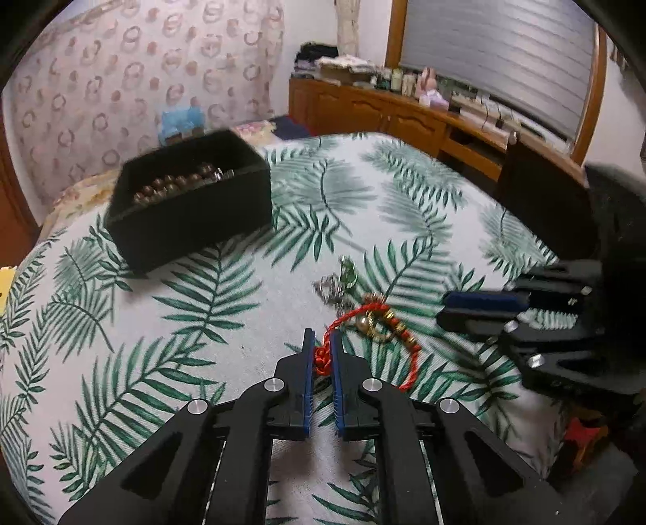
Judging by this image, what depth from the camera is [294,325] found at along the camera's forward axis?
0.15 meters

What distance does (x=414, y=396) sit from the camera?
12.4cm

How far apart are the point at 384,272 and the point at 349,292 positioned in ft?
0.12

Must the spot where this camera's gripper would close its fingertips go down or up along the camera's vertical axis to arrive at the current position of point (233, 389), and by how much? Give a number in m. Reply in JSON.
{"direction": "down", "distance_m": 0.028}

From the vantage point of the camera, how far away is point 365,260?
0.19m

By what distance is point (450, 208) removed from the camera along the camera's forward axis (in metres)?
0.26

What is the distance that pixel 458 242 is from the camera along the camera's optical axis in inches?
8.57

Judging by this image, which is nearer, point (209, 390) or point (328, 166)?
point (209, 390)

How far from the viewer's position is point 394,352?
14.3 centimetres

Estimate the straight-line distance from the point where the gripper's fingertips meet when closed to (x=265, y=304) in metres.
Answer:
0.05

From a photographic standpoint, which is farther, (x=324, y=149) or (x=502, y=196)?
(x=502, y=196)

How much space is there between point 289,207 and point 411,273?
0.409ft

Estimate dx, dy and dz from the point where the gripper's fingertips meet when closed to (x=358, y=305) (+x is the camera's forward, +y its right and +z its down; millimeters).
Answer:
(32, 24, -14)

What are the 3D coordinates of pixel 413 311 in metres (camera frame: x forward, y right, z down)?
(0.163, 0.063, 0.025)

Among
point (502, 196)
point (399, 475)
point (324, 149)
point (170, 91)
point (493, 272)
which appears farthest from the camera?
point (170, 91)

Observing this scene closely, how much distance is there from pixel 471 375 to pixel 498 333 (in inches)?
1.57

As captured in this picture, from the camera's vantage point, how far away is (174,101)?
1.30 metres

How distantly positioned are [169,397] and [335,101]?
1.90m

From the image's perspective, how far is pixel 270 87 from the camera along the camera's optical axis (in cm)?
167.1

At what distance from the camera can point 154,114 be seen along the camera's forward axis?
1264 mm

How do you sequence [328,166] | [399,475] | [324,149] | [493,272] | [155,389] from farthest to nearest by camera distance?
[324,149] → [328,166] → [493,272] → [155,389] → [399,475]

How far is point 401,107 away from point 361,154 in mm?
1177

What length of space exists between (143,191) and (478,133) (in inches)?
50.42

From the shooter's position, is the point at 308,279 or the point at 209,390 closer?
the point at 209,390

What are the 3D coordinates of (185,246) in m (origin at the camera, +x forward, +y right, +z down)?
(0.170, -0.106, -0.022)

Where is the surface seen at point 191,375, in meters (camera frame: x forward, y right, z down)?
(0.121, -0.076, 0.058)

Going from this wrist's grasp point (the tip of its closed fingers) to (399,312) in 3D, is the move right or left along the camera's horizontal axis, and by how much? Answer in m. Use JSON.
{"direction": "right", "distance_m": 0.052}
